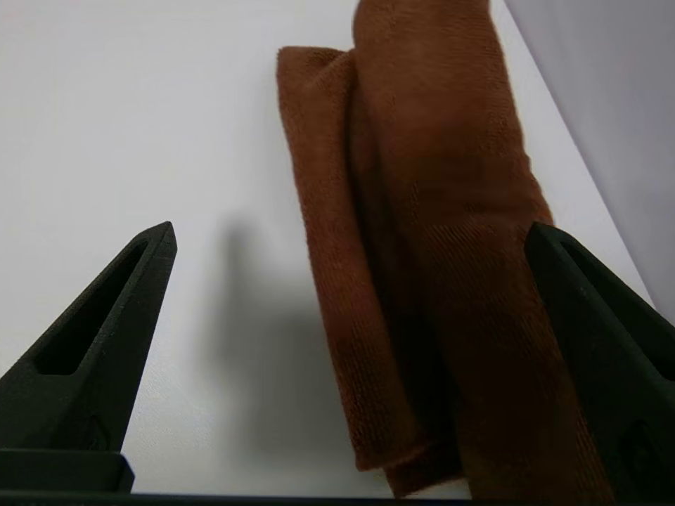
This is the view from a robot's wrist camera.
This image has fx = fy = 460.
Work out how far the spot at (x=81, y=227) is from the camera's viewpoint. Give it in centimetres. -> 18.2
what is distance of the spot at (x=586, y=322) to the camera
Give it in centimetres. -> 9.8
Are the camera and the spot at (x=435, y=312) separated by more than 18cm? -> nope
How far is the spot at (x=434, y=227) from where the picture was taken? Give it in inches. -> 5.2
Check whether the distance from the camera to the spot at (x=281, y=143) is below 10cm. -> nope
